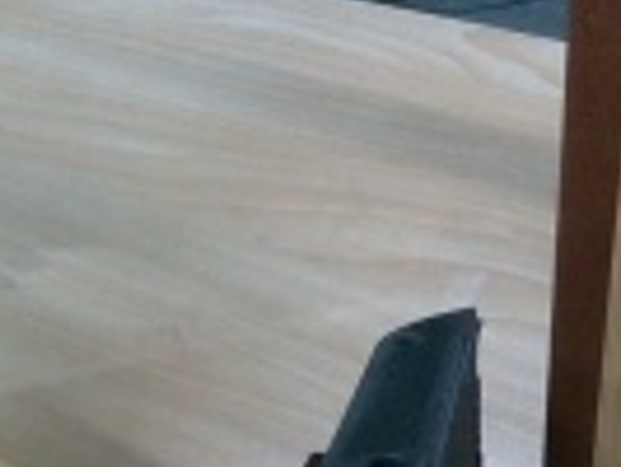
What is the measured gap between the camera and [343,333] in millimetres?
337

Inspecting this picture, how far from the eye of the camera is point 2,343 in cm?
38.3

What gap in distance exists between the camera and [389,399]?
0.281 feet

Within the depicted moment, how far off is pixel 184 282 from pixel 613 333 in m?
0.306

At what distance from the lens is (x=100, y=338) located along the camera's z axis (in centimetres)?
37.0

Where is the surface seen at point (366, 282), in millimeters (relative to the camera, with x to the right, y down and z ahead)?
(20, 17, 350)

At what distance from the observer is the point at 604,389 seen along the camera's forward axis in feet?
0.270

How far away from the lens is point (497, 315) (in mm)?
322

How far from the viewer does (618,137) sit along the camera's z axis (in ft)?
0.245

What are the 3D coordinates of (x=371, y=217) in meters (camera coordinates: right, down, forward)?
(0.023, -0.006, 0.374)

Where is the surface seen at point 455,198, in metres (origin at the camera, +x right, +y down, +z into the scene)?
(0.053, -0.013, 0.368)

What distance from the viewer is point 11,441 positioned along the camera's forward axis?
0.348 metres

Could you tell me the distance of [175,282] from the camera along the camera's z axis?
38.0cm

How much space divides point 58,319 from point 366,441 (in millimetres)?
318
